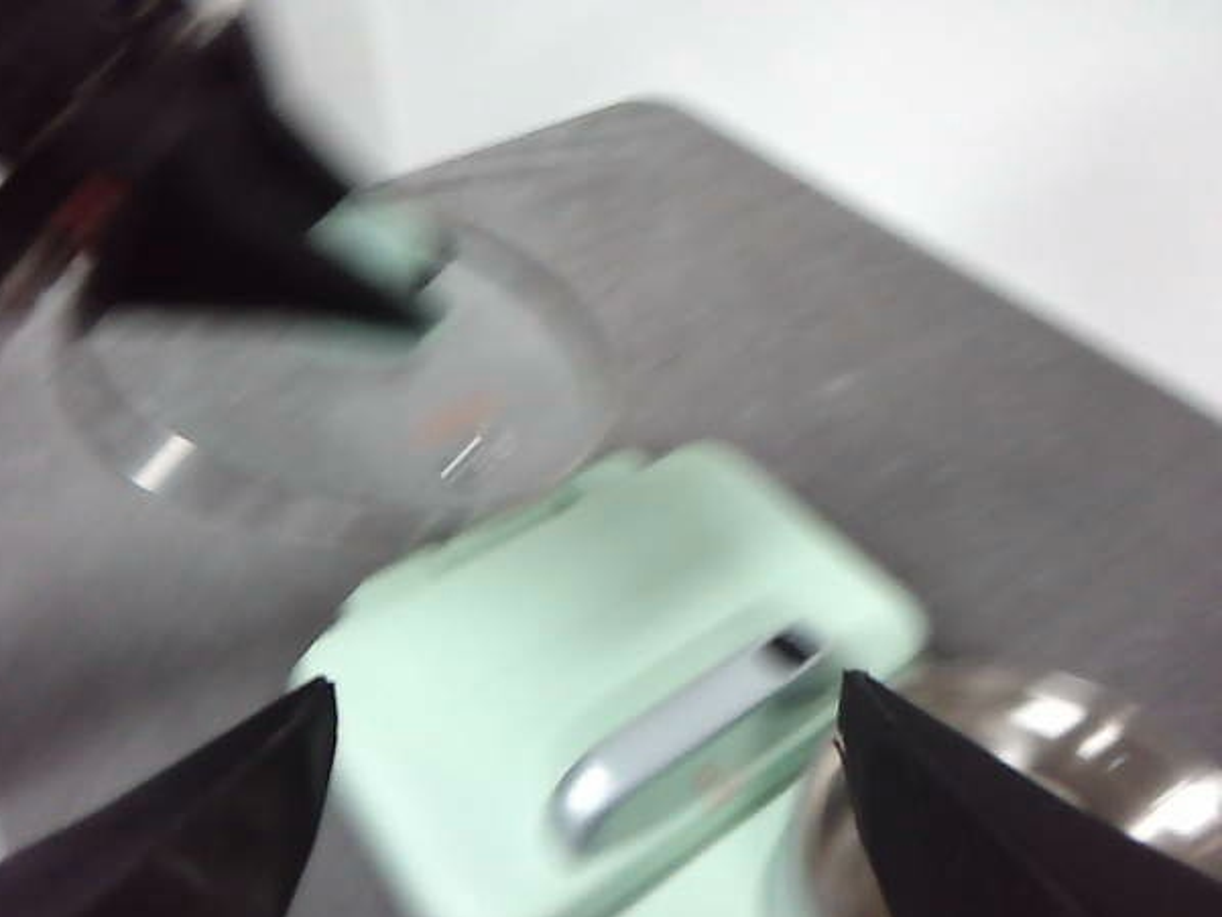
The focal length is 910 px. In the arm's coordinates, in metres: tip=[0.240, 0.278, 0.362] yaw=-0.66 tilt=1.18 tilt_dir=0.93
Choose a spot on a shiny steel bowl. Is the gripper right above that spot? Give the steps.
Shiny steel bowl: pixel (1056, 726)
Spot straight below the gripper: below the picture
Error right in the picture: about 0.166 m
Error up in the picture: about 0.114 m
Picture right, in the arm's axes = (cos(yaw), sin(yaw)) = (cos(-0.66), sin(-0.66)) = (0.790, -0.613)
Picture up, in the arm's axes = (-sin(yaw), cos(yaw)) = (0.613, 0.790)
Move = error right * picture right + error up * picture up = 0.166 * (0.790, -0.613) + 0.114 * (0.613, 0.790) = (0.201, -0.012) m
New position = tip + move = (0.240, 0.278) + (0.201, -0.012) = (0.441, 0.266) m
Length of the move = sqrt(0.201^2 + (-0.012)^2) = 0.201 m
Lined up (within 0.02 m)? 0.201 >= 0.02, so no
